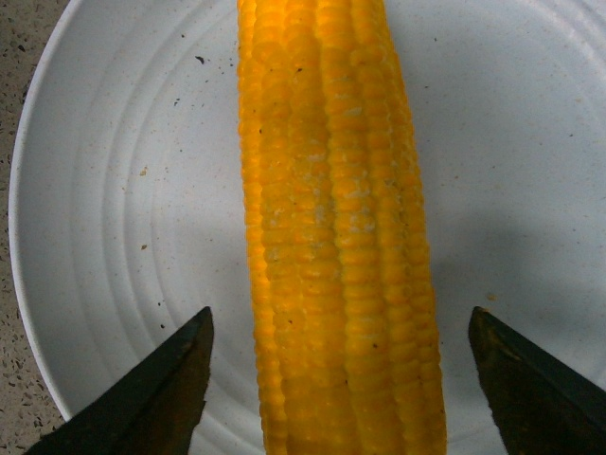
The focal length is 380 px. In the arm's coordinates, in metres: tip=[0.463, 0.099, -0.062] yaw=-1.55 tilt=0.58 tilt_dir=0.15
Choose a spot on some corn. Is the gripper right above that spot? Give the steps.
Corn: pixel (336, 238)
Spot straight below the gripper: (333, 316)
Error right in the picture ~ 0.000 m
Error up in the picture ~ 0.020 m
Picture right, in the arm's axes = (cos(yaw), sin(yaw)) = (cos(-1.55), sin(-1.55)) = (0.021, -1.000)
Picture up, in the arm's axes = (-sin(yaw), cos(yaw)) = (1.000, 0.021)
Move = error right * picture right + error up * picture up = 0.000 * (0.021, -1.000) + 0.020 * (1.000, 0.021) = (0.020, 0.000) m
Target = tip + move = (0.463, 0.099) + (0.020, 0.000) = (0.483, 0.099) m
Length of the move = sqrt(0.020**2 + 0.000**2) = 0.02000 m
Lined up (within 0.02 m)? 0.02000 >= 0.02, so no
